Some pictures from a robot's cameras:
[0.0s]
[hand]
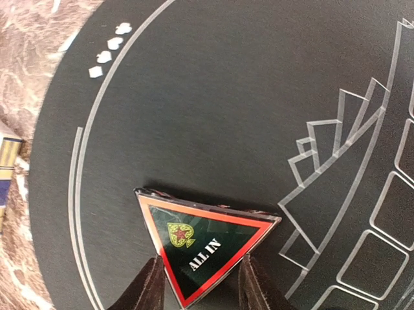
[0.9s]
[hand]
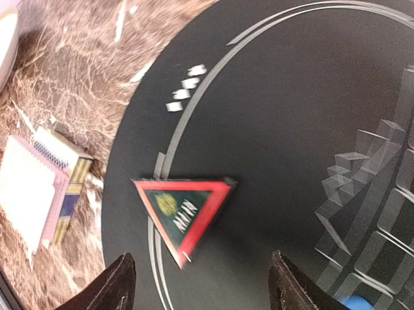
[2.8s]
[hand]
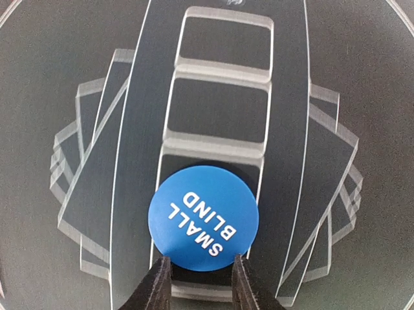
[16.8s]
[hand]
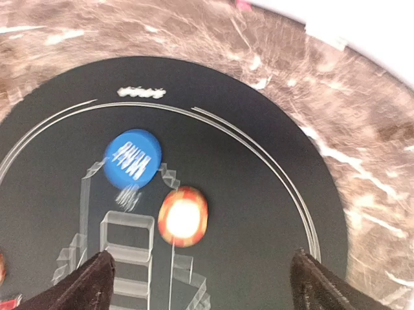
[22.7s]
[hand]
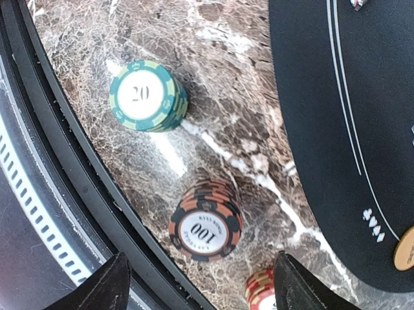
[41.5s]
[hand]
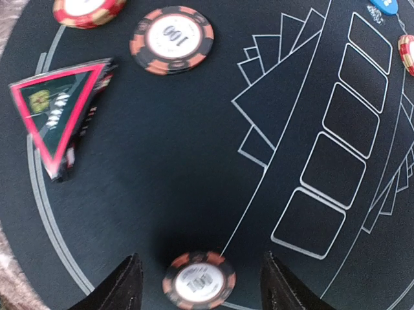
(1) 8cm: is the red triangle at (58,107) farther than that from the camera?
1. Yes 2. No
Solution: 1. Yes
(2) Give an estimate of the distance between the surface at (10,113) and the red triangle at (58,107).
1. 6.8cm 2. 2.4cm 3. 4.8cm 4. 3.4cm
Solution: 3. 4.8cm
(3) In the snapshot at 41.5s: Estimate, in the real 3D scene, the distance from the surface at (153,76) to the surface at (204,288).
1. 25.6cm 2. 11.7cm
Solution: 2. 11.7cm
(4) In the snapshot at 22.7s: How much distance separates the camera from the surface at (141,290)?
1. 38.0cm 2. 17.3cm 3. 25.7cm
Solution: 2. 17.3cm
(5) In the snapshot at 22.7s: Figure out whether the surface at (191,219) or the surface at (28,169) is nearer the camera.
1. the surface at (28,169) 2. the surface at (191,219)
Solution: 2. the surface at (191,219)
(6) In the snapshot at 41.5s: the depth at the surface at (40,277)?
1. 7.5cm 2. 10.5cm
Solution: 2. 10.5cm
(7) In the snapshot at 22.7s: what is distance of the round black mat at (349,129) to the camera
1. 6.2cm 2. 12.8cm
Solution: 2. 12.8cm
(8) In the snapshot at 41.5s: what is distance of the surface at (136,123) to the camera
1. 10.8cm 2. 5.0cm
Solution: 1. 10.8cm
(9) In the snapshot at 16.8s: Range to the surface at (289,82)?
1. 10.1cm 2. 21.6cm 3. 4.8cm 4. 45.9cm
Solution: 2. 21.6cm
